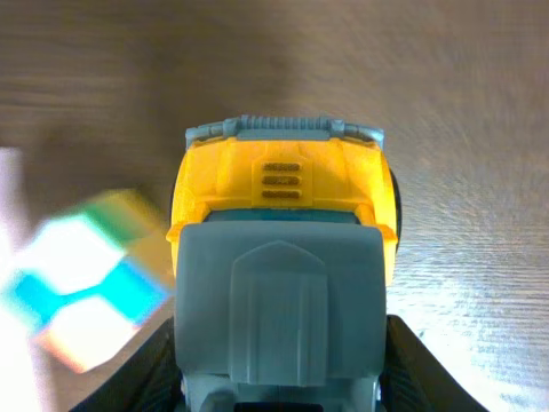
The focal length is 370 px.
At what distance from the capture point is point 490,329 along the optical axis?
203mm

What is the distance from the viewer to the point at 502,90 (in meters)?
0.17

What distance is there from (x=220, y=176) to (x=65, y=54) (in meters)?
0.14

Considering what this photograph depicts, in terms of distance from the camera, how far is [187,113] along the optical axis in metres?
0.18

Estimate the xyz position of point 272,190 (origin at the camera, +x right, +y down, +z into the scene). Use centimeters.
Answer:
(0.0, -0.3, 8.4)

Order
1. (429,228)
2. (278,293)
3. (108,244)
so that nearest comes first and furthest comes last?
(278,293)
(108,244)
(429,228)

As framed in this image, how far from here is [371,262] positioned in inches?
2.98

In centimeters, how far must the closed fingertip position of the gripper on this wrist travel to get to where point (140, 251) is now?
8.1

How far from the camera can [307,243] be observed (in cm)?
7.5

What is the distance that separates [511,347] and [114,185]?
0.23 metres

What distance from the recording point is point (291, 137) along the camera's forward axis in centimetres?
8.9

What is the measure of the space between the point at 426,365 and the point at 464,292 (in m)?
0.15

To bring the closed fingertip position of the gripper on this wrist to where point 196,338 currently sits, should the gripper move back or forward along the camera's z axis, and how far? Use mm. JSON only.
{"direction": "back", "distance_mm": 21}

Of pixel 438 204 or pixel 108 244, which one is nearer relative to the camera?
pixel 108 244

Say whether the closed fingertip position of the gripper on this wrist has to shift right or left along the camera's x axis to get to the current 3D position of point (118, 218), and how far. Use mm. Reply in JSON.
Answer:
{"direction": "left", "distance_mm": 66}

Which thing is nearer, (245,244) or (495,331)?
(245,244)

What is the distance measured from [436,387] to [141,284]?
0.385 feet

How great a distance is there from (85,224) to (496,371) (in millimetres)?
226

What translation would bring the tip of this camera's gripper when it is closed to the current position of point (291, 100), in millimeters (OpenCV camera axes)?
(10, -85, 82)

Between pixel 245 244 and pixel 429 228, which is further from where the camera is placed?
pixel 429 228

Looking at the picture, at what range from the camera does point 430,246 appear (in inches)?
7.59

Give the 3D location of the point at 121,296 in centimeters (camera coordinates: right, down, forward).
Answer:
(-6.2, 3.7, 14.9)

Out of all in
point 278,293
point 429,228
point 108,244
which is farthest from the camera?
point 429,228

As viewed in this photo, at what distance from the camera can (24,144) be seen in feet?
0.62

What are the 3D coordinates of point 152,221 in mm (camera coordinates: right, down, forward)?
(-60, 8, 182)

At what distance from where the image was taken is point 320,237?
76 mm

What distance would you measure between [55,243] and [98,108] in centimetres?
7.3
